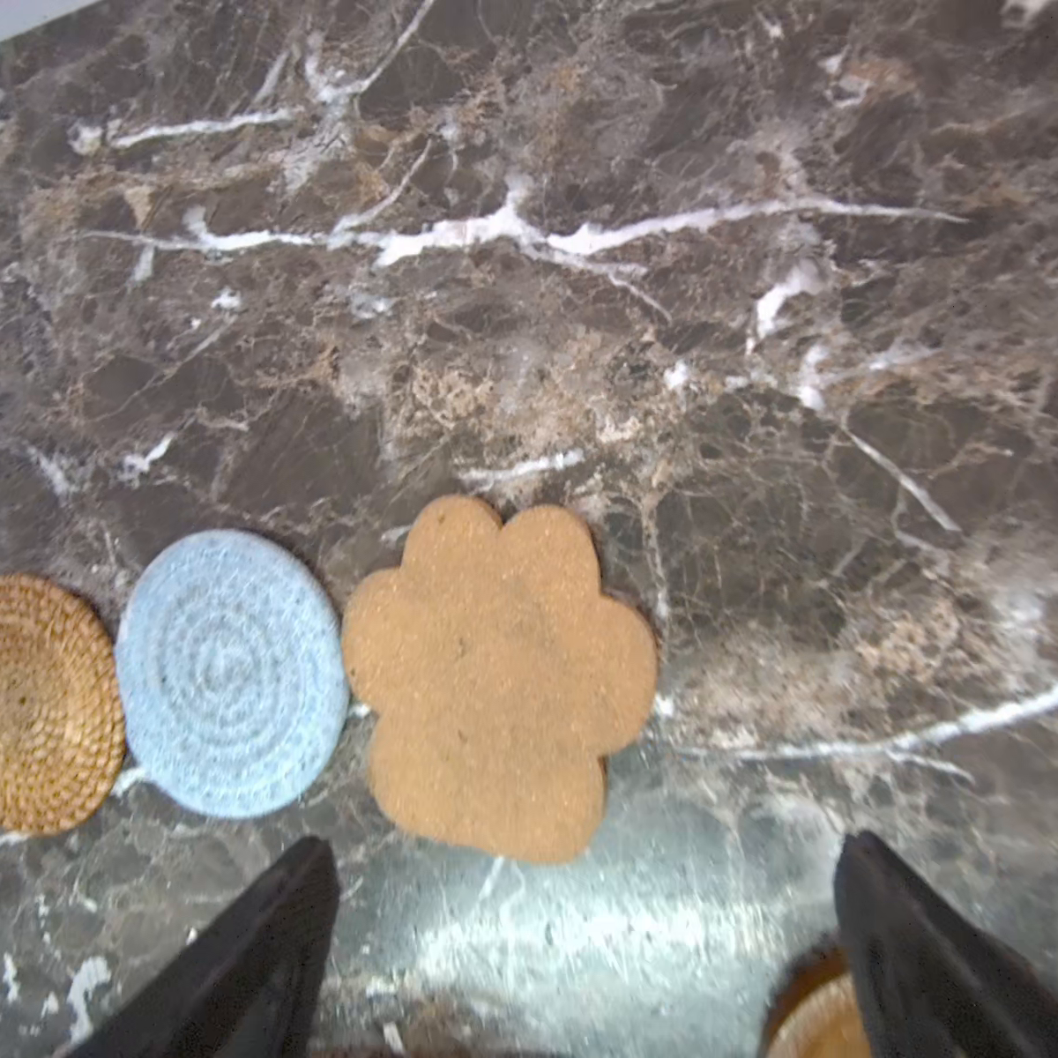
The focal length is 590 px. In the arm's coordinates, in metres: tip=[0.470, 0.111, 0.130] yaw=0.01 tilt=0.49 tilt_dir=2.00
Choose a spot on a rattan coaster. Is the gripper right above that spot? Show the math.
Rattan coaster: at (26, 704)
Where the gripper would land: (643, 678)
Offset right in the picture ≈ -0.270 m
Offset up in the picture ≈ -0.023 m
Picture right, in the arm's axes = (cos(yaw), sin(yaw)) = (cos(0.01), sin(0.01)) = (1.000, 0.010)
Picture up, in the arm's axes = (-sin(yaw), cos(yaw)) = (-0.010, 1.000)
Move = offset right × picture right + offset up × picture up = -0.270 × (1.000, 0.010) + (-0.023) × (-0.010, 1.000) = (-0.270, -0.026) m
New position = tip + move = (0.470, 0.111) + (-0.270, -0.026) = (0.200, 0.085) m
Distance to move = √((-0.270)² + (-0.026)²) = 0.271 m
Lined up (within 0.02 m)? 0.271 ≥ 0.02, so no
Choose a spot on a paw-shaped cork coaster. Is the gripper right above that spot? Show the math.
Paw-shaped cork coaster: at (502, 677)
Where the gripper would land: (643, 678)
Offset right in the picture ≈ -0.051 m
Offset up in the picture ≈ -0.002 m
Picture right, in the arm's axes = (cos(yaw), sin(yaw)) = (cos(0.01), sin(0.01)) = (1.000, 0.010)
Picture up, in the arm's axes = (-sin(yaw), cos(yaw)) = (-0.010, 1.000)
Move = offset right × picture right + offset up × picture up = -0.051 × (1.000, 0.010) + (-0.002) × (-0.010, 1.000) = (-0.051, -0.003) m
New position = tip + move = (0.470, 0.111) + (-0.051, -0.003) = (0.419, 0.108) m
Distance to move = √((-0.051)² + (-0.003)²) = 0.051 m
Lined up (within 0.02 m)? 0.051 ≥ 0.02, so no
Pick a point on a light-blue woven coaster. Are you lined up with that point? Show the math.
Light-blue woven coaster: at (233, 673)
Where the gripper would land: (643, 678)
Offset right in the picture ≈ -0.163 m
Offset up in the picture ≈ -0.005 m
Picture right, in the arm's axes = (cos(yaw), sin(yaw)) = (cos(0.01), sin(0.01)) = (1.000, 0.010)
Picture up, in the arm's axes = (-sin(yaw), cos(yaw)) = (-0.010, 1.000)
Move = offset right × picture right + offset up × picture up = -0.163 × (1.000, 0.010) + (-0.005) × (-0.010, 1.000) = (-0.163, -0.007) m
New position = tip + move = (0.470, 0.111) + (-0.163, -0.007) = (0.307, 0.104) m
Distance to move = √((-0.163)² + (-0.007)²) = 0.163 m
Lined up (within 0.02 m)? 0.163 ≥ 0.02, so no
